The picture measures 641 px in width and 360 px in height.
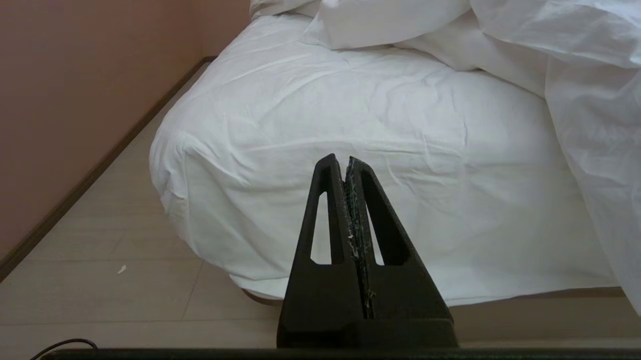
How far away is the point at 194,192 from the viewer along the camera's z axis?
0.429 m

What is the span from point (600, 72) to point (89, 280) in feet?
3.754

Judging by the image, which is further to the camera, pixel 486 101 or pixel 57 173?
pixel 57 173

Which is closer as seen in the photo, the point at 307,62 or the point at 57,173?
the point at 307,62

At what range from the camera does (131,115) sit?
59.86 inches

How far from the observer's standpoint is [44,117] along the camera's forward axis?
1.056m

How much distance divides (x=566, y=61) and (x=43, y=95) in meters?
1.385

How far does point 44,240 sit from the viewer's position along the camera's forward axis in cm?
102.0

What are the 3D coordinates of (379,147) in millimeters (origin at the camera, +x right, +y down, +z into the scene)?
(67, -41, 384)

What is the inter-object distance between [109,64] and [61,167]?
0.524m

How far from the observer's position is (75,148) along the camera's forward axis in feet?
3.873

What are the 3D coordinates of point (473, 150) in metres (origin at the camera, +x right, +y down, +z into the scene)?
(0.176, -0.037, 0.377)

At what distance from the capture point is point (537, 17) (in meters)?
0.350

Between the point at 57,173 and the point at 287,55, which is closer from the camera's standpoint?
the point at 287,55

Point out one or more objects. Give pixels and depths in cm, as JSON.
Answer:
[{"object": "duvet", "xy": [576, 60], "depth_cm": 30.4}]

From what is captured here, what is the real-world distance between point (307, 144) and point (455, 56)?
27.9 cm

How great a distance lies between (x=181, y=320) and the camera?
0.789 meters

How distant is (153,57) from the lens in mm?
1724
